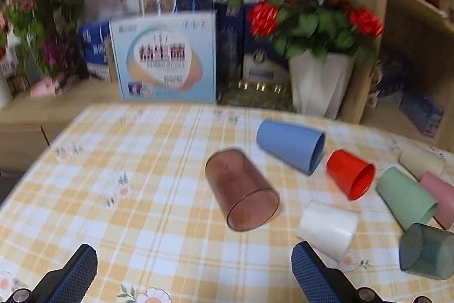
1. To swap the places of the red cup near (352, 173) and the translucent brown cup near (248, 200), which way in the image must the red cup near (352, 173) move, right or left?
left
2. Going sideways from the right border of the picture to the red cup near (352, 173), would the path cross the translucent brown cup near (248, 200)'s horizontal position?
no
